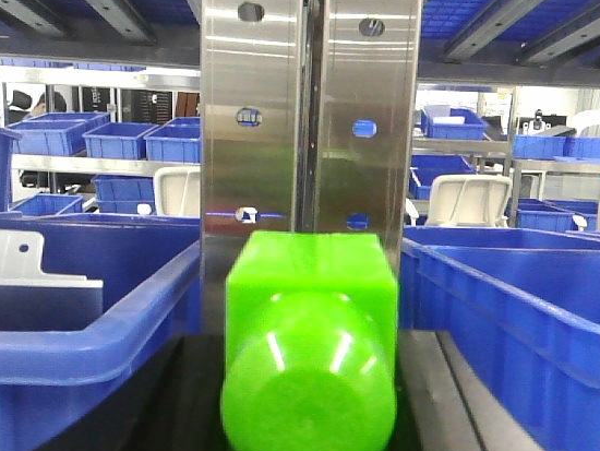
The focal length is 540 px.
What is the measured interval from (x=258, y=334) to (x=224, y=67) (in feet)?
0.647

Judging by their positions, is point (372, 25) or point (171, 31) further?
point (171, 31)

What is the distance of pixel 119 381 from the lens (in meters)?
0.232

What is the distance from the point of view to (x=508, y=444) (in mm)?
80

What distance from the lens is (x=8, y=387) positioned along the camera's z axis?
0.737ft

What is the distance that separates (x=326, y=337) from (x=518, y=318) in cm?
35.7

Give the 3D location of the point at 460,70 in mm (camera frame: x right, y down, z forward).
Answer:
(283, -274, 942)

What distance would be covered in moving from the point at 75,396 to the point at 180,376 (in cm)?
15.7

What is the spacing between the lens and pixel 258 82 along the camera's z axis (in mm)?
261

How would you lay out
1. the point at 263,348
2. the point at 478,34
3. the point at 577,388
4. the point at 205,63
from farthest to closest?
the point at 478,34, the point at 577,388, the point at 205,63, the point at 263,348

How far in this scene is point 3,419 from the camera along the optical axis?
23.4cm

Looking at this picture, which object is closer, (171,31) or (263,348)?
(263,348)

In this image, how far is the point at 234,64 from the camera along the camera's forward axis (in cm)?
25.9

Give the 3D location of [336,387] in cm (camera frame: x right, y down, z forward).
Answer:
(0.6, 2.5, 8.3)

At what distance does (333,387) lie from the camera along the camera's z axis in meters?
0.083

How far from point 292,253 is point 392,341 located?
0.027 meters

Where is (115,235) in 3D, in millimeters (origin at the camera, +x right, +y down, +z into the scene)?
(-238, 12, 690)

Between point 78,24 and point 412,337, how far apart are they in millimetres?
970

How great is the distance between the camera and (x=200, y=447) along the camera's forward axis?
8.5cm

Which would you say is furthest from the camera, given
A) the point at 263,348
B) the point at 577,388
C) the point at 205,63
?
the point at 577,388

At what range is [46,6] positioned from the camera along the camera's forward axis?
844 millimetres

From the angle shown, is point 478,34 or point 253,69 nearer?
point 253,69
